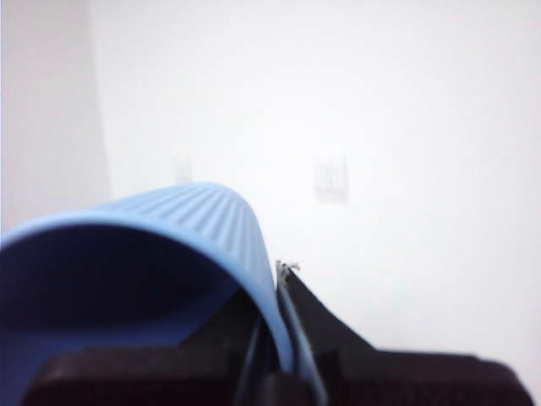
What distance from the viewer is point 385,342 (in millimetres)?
867

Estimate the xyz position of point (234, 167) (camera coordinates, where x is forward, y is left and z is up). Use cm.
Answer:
(105.9, 11.9, 9.4)

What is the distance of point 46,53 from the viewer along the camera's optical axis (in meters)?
1.14

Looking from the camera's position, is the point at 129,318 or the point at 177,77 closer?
the point at 129,318

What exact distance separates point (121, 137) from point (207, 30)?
0.52 metres

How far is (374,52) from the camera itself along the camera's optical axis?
2.592 feet

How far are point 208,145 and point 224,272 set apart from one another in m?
0.94

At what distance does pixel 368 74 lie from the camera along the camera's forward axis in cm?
80.3

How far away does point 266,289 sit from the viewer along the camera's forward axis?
91 mm

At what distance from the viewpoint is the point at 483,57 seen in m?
0.67

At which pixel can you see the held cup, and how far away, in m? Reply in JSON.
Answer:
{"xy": [160, 245], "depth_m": 0.181}

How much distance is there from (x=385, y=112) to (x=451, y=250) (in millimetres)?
308

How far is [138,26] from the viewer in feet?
3.82

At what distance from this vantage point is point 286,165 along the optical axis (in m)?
0.96

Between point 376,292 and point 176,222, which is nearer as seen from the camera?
point 176,222

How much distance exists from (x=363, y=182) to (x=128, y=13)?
35.50 inches

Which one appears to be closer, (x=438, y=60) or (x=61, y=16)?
(x=438, y=60)

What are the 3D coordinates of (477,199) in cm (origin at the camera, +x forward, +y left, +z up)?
(70.8, -37.0, 0.5)
